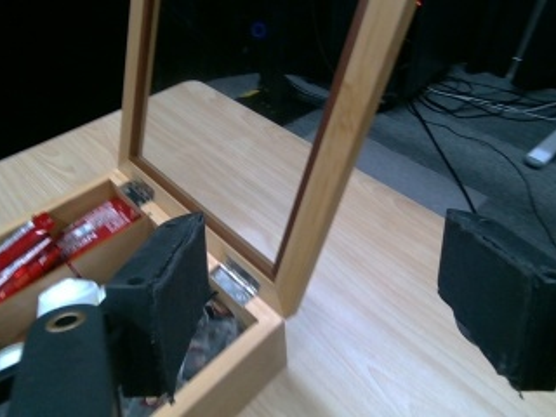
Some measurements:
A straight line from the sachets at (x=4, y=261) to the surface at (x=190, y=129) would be 17.7 centimeters long.
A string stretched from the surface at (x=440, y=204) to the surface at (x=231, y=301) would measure 120.2 centimeters.
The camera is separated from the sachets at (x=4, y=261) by 30.0 centimeters.
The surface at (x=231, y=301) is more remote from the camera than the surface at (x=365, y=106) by 8.1 centimeters.
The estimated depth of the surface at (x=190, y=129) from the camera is 32.3 centimeters.
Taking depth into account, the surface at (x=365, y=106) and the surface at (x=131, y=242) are 22.3 centimeters apart.
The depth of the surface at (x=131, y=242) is 31.5 centimeters.
